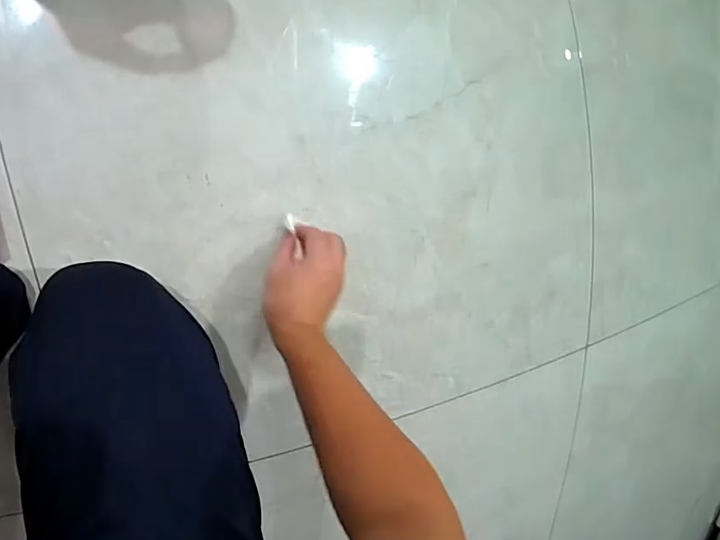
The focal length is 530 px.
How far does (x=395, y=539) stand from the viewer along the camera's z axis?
35.6cm

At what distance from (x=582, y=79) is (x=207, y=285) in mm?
635

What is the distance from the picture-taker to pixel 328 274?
54.0 centimetres

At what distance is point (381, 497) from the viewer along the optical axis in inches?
14.95

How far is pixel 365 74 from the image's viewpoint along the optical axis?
595 mm

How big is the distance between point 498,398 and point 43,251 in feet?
2.24

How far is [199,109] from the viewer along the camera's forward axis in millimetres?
529

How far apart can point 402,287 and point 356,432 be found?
0.949 ft

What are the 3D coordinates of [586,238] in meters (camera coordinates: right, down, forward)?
(0.372, -0.057, 0.805)

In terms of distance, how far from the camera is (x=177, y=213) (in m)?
0.54

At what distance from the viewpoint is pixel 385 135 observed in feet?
2.05

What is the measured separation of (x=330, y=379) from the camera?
0.47 meters

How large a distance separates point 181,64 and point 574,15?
0.59 meters

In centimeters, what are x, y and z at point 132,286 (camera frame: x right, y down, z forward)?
(-17.7, 1.1, 39.0)

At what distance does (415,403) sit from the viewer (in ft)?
2.46

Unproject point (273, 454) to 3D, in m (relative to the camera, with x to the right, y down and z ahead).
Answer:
(-0.106, 0.241, 0.660)
